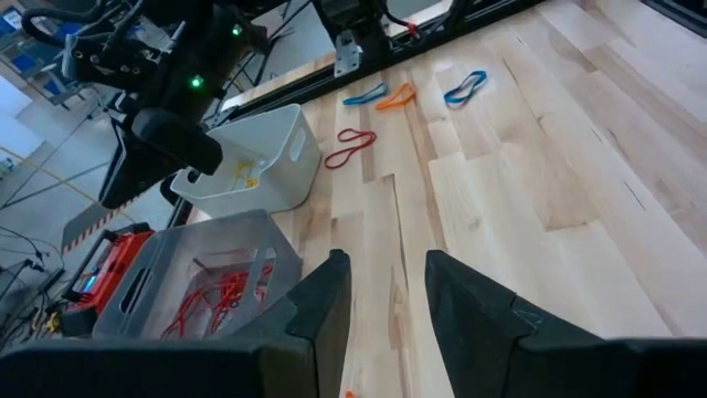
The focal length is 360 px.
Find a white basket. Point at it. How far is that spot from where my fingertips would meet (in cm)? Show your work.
Where the fingertips would meet: at (389, 265), depth ≈ 11.0 cm
White basket: at (261, 178), depth ≈ 44.3 cm
Ahead = object depth - fingertip depth = 44.3 - 11.0 = 33.3 cm
Right of the fingertips ≈ -12.8 cm
Down from the fingertips ≈ -4.9 cm
Distance = sqrt(ahead^2 + right^2 + down^2) = sqrt(33.3^2 + (-12.8)^2 + (-4.9)^2) = 36.0 cm
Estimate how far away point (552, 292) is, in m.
0.284
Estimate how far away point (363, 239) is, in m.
0.405
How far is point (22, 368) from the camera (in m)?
0.036
